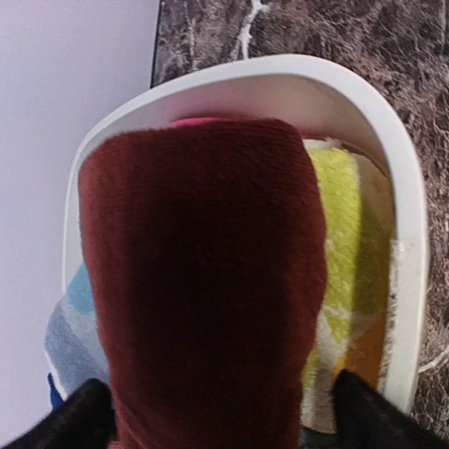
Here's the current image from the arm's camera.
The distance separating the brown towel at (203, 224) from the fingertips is 0.058 meters.
